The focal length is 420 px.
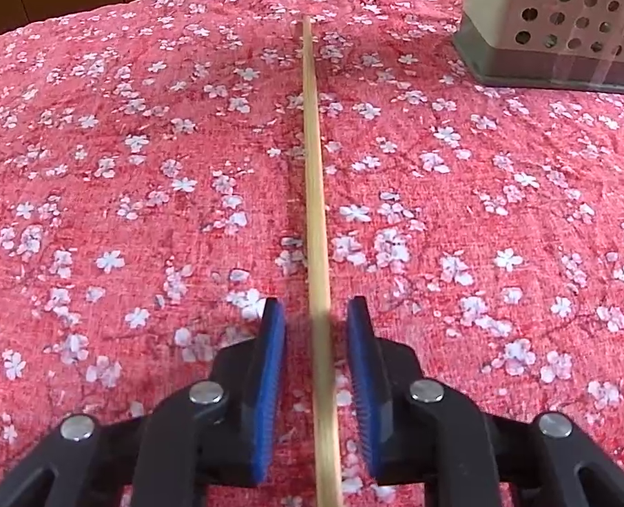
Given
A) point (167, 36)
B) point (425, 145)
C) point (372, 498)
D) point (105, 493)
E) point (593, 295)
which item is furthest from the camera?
point (167, 36)

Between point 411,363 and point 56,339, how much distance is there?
0.12 metres

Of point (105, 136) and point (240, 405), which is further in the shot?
point (105, 136)

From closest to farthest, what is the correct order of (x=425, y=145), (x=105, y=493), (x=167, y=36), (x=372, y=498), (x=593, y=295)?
(x=105, y=493) < (x=372, y=498) < (x=593, y=295) < (x=425, y=145) < (x=167, y=36)

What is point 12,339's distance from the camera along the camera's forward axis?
12.8 centimetres

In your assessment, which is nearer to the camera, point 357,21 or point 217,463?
point 217,463

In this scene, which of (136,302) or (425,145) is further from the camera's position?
(425,145)

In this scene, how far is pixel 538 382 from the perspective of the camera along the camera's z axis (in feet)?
0.39

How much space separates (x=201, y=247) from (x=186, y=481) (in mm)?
102

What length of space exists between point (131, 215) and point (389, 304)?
10.4 cm

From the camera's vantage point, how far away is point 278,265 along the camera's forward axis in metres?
0.15

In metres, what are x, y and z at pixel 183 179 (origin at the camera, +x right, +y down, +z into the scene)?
(-0.054, -0.030, 0.169)

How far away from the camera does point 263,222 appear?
15.6cm

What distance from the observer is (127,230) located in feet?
0.51

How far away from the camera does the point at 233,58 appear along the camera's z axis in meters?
0.22

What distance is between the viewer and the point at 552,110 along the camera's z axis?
196 mm

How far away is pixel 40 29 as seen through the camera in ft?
0.87

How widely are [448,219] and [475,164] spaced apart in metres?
0.04

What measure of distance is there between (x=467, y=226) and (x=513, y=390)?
0.06 m

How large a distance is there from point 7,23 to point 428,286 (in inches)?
64.70

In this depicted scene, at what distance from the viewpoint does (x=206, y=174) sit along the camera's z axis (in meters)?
0.17

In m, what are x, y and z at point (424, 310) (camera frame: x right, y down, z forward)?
(0.037, 0.019, 0.135)

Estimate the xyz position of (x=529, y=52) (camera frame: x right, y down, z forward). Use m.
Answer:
(0.119, -0.106, 0.189)
